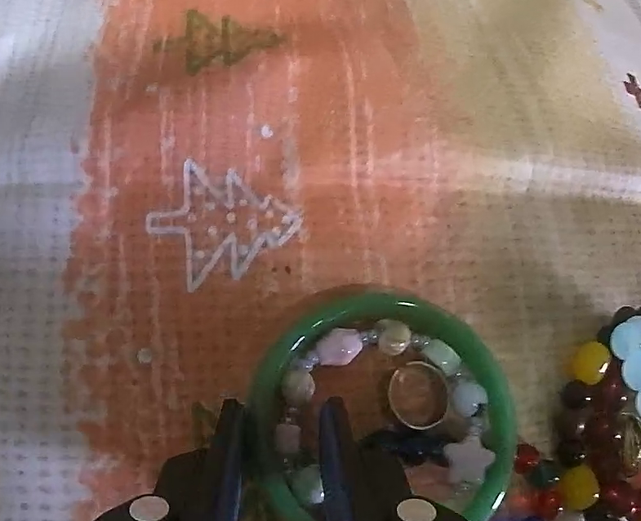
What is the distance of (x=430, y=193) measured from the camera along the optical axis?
0.15m

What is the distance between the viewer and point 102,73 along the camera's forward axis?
5.40 inches

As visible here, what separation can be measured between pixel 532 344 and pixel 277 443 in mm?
83

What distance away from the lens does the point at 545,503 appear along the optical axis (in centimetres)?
12.9

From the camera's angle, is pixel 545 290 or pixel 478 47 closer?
pixel 545 290

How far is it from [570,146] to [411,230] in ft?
0.26

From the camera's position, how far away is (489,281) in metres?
0.15

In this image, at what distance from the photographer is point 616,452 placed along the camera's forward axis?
0.444ft

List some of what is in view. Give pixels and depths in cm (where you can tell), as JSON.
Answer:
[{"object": "green bangle", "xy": [492, 385]}, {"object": "pastel bead bracelet", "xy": [344, 345]}, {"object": "striped patterned cloth", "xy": [238, 82], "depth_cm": 14.8}, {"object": "metal ring", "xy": [417, 398]}]

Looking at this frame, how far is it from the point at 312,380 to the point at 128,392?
0.05 meters

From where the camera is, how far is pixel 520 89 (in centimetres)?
17.5

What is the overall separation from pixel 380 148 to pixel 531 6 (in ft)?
0.42

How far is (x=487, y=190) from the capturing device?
15.6 centimetres

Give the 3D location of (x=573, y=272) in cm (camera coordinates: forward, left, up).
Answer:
(15.5, -8.6, -0.3)

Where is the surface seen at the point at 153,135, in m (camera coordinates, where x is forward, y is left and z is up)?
(0.135, 0.047, 0.036)

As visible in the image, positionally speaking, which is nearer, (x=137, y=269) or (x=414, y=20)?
(x=137, y=269)

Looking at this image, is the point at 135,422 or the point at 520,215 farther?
the point at 520,215

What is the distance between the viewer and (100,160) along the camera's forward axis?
128 millimetres
